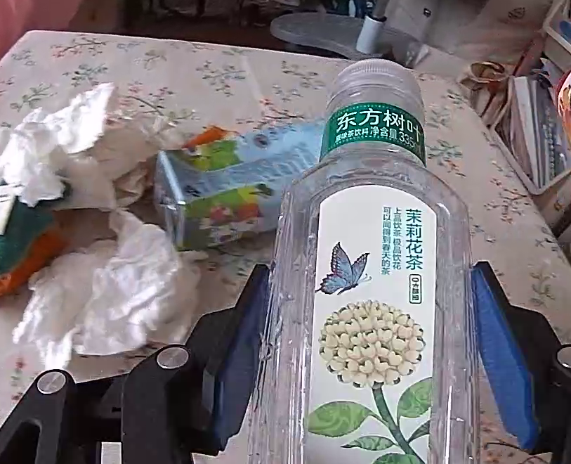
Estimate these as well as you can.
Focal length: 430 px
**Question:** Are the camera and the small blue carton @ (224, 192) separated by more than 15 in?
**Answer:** No.

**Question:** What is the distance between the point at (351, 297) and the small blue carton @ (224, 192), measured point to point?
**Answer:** 6.0 in.

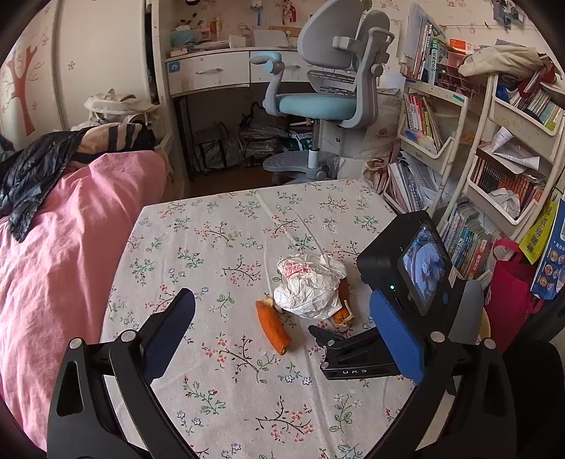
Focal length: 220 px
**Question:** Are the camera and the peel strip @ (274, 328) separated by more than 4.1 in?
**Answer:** Yes.

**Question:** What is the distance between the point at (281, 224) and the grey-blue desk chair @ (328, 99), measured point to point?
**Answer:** 21.2 in.

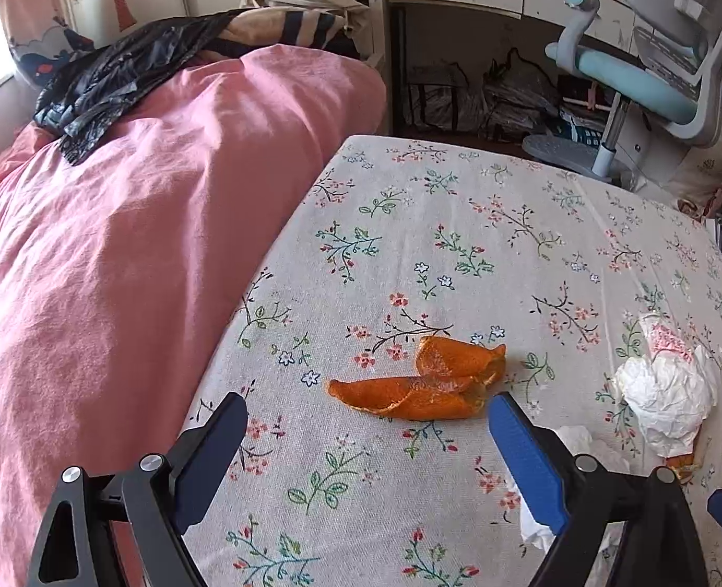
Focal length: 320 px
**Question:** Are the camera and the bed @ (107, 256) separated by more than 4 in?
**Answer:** Yes.

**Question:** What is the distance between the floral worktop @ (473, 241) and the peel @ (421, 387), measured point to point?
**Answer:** 4.9 in.

